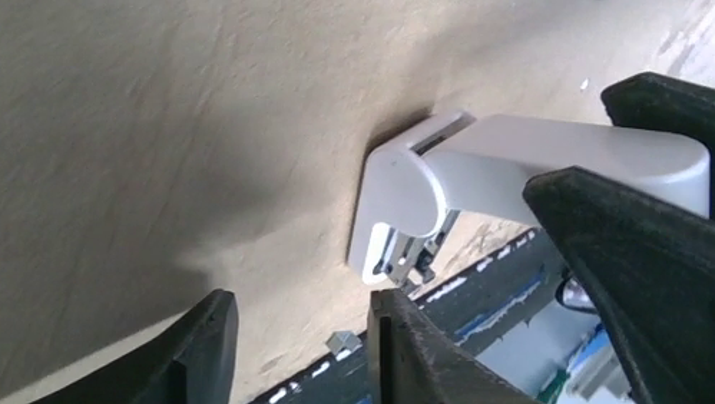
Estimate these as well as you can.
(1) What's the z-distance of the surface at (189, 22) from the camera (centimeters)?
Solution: about 9.7 cm
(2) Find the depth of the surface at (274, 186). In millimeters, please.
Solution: about 143 mm
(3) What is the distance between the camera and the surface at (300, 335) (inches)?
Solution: about 8.1 in
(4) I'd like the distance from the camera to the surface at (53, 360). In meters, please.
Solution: about 0.125 m
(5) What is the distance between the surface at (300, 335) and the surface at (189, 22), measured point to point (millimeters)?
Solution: about 132 mm
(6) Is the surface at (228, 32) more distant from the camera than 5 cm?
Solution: yes
